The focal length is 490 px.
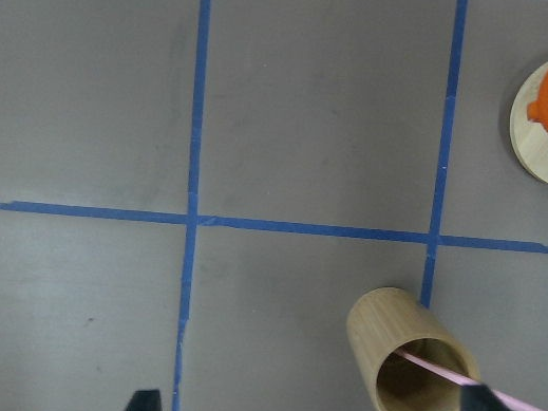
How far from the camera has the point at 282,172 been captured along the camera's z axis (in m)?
0.473

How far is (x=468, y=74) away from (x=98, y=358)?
458 mm

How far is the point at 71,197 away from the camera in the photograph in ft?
1.564

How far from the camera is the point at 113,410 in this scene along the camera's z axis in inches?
19.68

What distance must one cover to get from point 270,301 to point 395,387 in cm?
14.1

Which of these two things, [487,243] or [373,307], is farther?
[487,243]

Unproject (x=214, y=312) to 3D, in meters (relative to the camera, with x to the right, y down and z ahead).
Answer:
(-0.059, 0.107, 0.488)

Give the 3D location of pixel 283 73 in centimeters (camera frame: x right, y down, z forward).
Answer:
(0.9, -12.4, 46.3)

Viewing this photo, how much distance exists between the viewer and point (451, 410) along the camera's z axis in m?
0.375

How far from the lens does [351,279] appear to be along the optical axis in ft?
1.589

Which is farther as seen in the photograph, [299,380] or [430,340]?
[299,380]

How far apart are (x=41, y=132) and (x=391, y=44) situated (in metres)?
0.342

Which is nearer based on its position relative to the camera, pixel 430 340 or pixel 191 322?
pixel 430 340

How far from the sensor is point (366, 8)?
45.6 cm

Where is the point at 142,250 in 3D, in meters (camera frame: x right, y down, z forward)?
(-0.130, 0.045, 0.482)

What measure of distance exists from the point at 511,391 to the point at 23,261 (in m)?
0.511

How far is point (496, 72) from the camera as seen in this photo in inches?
18.20

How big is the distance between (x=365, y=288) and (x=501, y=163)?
17.9 cm

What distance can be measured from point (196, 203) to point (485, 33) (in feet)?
1.037

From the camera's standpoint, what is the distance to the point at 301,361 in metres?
0.494

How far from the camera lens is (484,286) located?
1.589ft
